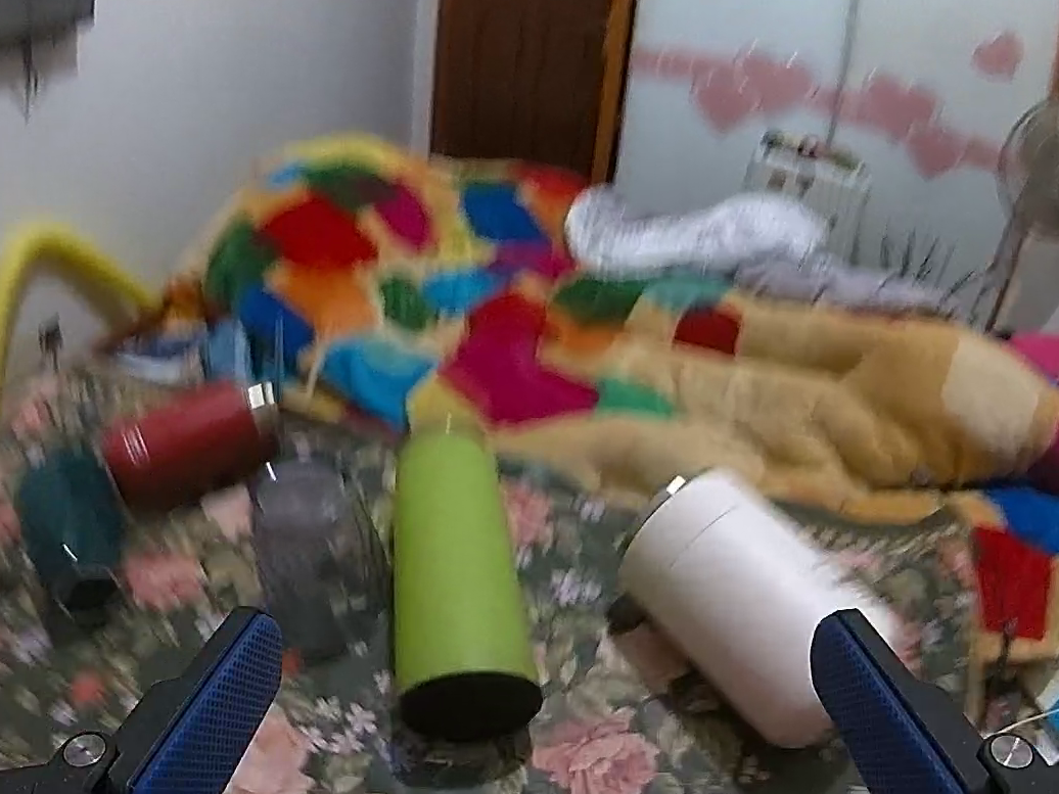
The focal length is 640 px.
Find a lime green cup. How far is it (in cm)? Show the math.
Pixel: (457, 570)
Edges: (392, 595), (517, 576)
Apparent size = √((517 - 392)² + (595 - 576)²) = 126 px
True size ≈ 6.1 cm
Depth = focal length × true size / apparent size = 640 × 6.1 / 126 = 31.0 cm
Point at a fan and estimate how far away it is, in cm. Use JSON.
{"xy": [1050, 172], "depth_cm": 112.0}
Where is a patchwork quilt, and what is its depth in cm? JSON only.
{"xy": [560, 335], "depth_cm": 75.6}
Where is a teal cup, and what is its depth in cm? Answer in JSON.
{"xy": [70, 526], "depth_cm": 28.0}
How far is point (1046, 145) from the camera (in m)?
1.090
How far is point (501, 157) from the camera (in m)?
2.655
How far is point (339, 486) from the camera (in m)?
0.292
